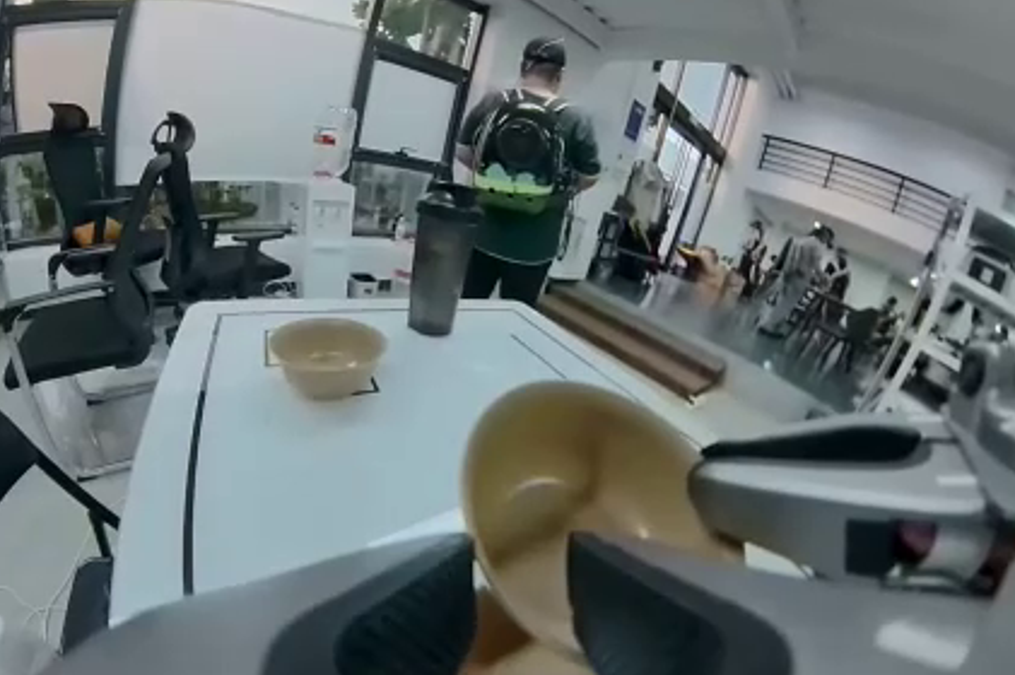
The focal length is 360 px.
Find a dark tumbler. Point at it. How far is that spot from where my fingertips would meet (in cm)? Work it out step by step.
Where the fingertips would meet: pixel (539, 519), depth ≈ 11.0 cm
Dark tumbler: pixel (444, 215), depth ≈ 43.8 cm
Ahead = object depth - fingertip depth = 43.8 - 11.0 = 32.8 cm
Right of the fingertips ≈ -9.6 cm
Down from the fingertips ≈ -22.6 cm
Distance = √(ahead² + right² + down²) = √(32.8² + (-9.6)² + (-22.6)²) = 41.0 cm
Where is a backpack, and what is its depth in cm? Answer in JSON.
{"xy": [519, 150], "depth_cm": 124.3}
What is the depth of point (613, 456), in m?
0.15
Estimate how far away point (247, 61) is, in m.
1.71
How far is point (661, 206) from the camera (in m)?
4.43
